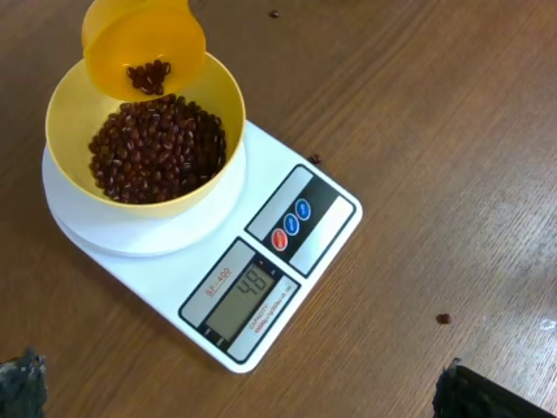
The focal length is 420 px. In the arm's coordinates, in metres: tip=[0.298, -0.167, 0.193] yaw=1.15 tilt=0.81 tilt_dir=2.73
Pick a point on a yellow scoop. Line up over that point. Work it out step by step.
Yellow scoop: at (137, 31)
Spot straight below the gripper: (248, 388)
Gap right in the picture ≈ -0.054 m
Gap up in the picture ≈ 0.163 m
Picture right, in the arm's axes = (cos(yaw), sin(yaw)) = (cos(1.15), sin(1.15)) = (0.408, 0.913)
Picture up, in the arm's axes = (-sin(yaw), cos(yaw)) = (-0.913, 0.408)
Move = gap right × picture right + gap up × picture up = -0.054 × (0.408, 0.913) + 0.163 × (-0.913, 0.408) = (-0.171, 0.017) m
Target = tip + move = (0.298, -0.167) + (-0.171, 0.017) = (0.127, -0.150) m
Length of the move = √((-0.171)² + 0.017²) = 0.172 m
Lined up already (within 0.02 m)? 0.172 ≥ 0.02, so no
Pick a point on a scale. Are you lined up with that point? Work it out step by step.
Scale: at (224, 264)
Spot straight below the gripper: (248, 388)
Gap right in the picture ≈ -0.017 m
Gap up in the picture ≈ 0.079 m
Picture right, in the arm's axes = (cos(yaw), sin(yaw)) = (cos(1.15), sin(1.15)) = (0.408, 0.913)
Picture up, in the arm's axes = (-sin(yaw), cos(yaw)) = (-0.913, 0.408)
Move = gap right × picture right + gap up × picture up = -0.017 × (0.408, 0.913) + 0.079 × (-0.913, 0.408) = (-0.079, 0.017) m
Target = tip + move = (0.298, -0.167) + (-0.079, 0.017) = (0.219, -0.150) m
Length of the move = √((-0.079)² + 0.017²) = 0.081 m
Lined up (within 0.02 m)? 0.081 ≥ 0.02, so no
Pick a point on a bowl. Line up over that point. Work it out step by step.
Bowl: at (80, 110)
Spot straight below the gripper: (248, 388)
Gap right in the picture ≈ -0.112 m
Gap up in the picture ≈ 0.171 m
Picture right, in the arm's axes = (cos(yaw), sin(yaw)) = (cos(1.15), sin(1.15)) = (0.408, 0.913)
Picture up, in the arm's axes = (-sin(yaw), cos(yaw)) = (-0.913, 0.408)
Move = gap right × picture right + gap up × picture up = -0.112 × (0.408, 0.913) + 0.171 × (-0.913, 0.408) = (-0.202, -0.032) m
Target = tip + move = (0.298, -0.167) + (-0.202, -0.032) = (0.096, -0.199) m
Length of the move = √((-0.202)² + (-0.032)²) = 0.205 m
Lined up already (within 0.02 m)? 0.205 ≥ 0.02, so no
